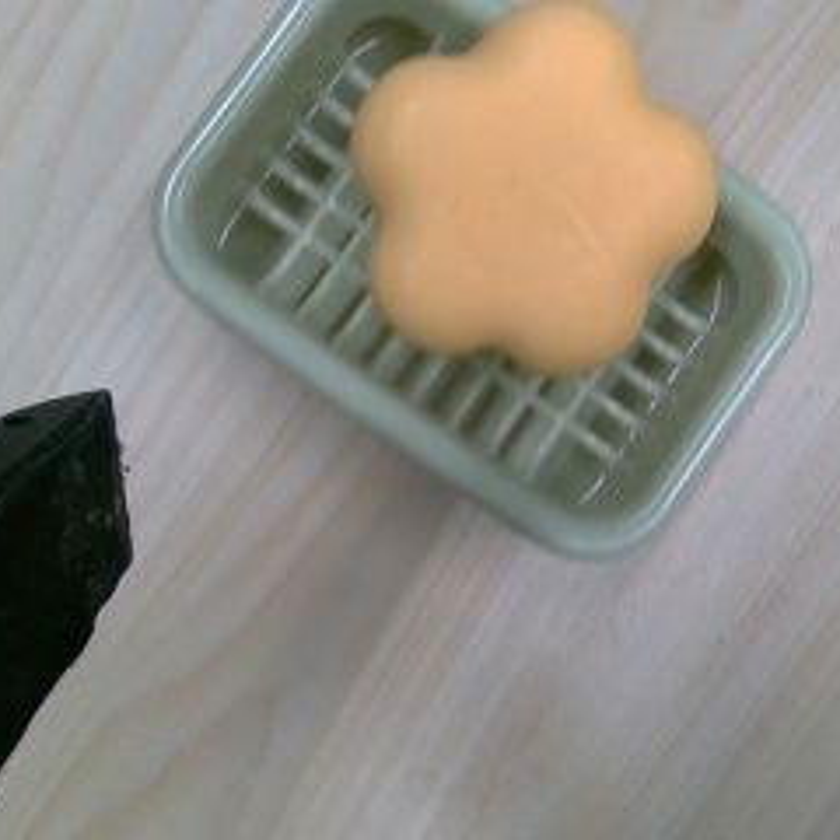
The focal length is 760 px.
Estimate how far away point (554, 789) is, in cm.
18.4
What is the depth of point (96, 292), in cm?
17.5
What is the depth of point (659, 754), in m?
0.19
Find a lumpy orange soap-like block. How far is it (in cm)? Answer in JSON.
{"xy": [537, 176], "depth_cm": 12.0}
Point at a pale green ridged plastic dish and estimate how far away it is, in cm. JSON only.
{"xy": [579, 453], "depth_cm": 16.5}
